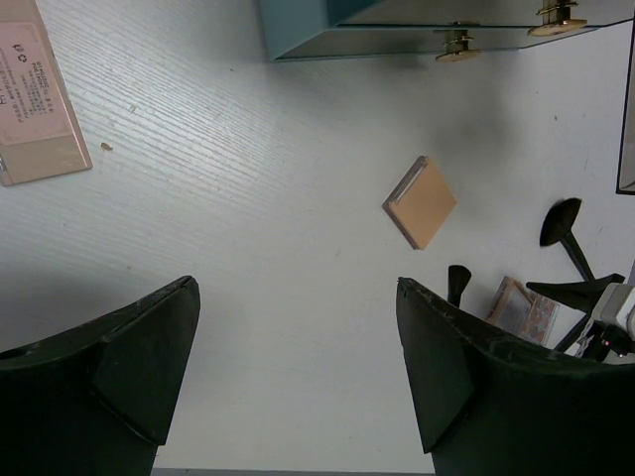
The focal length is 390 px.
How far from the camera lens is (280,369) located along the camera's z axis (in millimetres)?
338

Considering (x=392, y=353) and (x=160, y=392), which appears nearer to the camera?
(x=160, y=392)

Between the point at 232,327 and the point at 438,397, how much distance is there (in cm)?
23.2

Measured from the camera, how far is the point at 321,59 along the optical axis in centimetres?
31.3

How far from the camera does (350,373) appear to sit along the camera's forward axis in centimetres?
38.2

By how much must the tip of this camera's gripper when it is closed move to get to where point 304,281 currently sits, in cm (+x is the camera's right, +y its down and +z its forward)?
(0.0, 1.7, 18.8)

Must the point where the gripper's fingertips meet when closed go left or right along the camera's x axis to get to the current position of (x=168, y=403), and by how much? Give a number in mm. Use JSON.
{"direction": "left", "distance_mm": 38}

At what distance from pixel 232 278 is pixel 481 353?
0.804 feet

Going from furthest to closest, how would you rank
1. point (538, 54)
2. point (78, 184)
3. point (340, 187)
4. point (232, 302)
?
point (538, 54) > point (340, 187) > point (232, 302) > point (78, 184)

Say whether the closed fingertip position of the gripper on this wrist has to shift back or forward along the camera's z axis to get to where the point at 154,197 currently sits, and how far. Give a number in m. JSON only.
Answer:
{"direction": "forward", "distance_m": 0.114}

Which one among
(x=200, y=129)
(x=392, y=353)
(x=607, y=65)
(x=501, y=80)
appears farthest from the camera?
(x=607, y=65)

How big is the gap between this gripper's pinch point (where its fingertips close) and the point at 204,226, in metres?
0.156

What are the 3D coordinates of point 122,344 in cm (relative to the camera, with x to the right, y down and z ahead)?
(-4.4, 2.4, 9.1)

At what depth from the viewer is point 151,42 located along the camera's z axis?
0.248 m

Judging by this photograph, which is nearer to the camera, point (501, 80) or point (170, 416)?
point (170, 416)

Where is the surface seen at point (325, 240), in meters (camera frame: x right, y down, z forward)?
(0.014, -0.001, 0.343)

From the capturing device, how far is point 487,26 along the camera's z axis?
287 mm

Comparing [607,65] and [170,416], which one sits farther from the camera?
[607,65]

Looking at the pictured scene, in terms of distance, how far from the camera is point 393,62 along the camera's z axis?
35.2cm

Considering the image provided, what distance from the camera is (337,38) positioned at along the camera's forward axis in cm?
25.1

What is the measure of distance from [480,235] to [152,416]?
431 mm

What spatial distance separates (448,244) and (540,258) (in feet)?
0.649

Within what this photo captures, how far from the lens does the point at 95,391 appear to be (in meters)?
0.080

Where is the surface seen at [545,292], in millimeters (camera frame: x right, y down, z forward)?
(296, 63, 486)

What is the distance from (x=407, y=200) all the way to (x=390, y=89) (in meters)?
0.103

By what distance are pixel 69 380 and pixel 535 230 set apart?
56.6 centimetres

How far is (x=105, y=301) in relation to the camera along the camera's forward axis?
0.258m
